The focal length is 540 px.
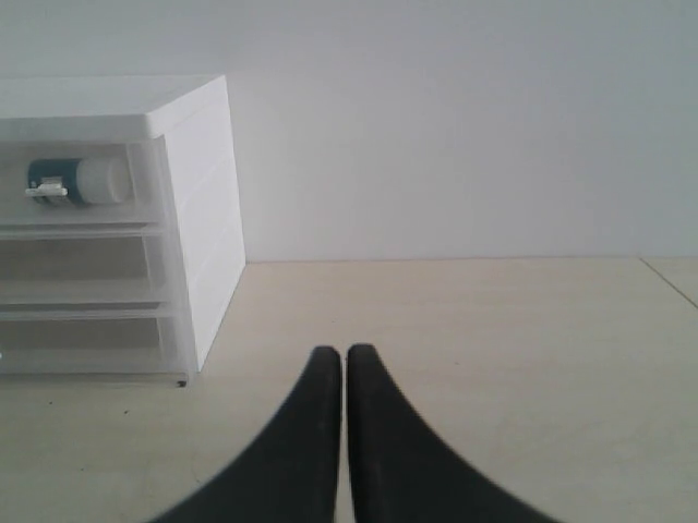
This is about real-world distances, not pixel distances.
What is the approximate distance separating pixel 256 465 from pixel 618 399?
44.9 centimetres

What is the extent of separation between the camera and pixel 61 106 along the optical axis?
42.8cm

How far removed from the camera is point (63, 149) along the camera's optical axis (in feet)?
1.356

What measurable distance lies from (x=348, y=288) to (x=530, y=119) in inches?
11.16

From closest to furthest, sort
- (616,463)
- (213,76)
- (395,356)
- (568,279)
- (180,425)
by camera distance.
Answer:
(616,463) → (180,425) → (395,356) → (213,76) → (568,279)

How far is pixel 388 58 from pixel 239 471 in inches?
22.51

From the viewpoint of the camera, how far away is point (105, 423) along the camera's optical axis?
432mm

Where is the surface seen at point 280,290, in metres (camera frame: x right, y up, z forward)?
(-0.078, -0.060, 0.628)

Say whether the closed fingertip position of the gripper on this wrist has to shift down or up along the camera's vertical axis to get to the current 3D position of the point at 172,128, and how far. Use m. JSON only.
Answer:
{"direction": "up", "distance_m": 0.119}

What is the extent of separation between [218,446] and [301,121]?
365mm

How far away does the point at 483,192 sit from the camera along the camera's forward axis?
650mm

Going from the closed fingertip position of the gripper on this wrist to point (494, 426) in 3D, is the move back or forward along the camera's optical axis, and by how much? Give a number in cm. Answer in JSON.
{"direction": "forward", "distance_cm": 29.6}

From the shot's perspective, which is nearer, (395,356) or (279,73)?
(395,356)

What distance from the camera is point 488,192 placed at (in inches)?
25.58

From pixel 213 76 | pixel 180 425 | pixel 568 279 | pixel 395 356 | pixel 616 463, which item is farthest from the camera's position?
pixel 568 279

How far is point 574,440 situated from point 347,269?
1.106 feet

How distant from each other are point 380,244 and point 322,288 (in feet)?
0.335

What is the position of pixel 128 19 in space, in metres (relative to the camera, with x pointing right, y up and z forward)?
(-0.236, 0.236, 0.583)

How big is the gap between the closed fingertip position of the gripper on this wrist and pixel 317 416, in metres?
0.036

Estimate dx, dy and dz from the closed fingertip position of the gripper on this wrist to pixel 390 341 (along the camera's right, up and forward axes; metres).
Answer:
(0.043, -0.068, 0.404)

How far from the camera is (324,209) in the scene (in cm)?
66.4

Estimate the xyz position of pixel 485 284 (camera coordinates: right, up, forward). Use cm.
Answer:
(16.1, -5.4, 62.6)

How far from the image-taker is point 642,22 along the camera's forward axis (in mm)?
570

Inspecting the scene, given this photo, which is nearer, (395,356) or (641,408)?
(641,408)

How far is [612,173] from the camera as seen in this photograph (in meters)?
0.636

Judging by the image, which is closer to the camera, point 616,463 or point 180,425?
point 616,463

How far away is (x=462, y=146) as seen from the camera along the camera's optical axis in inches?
24.72
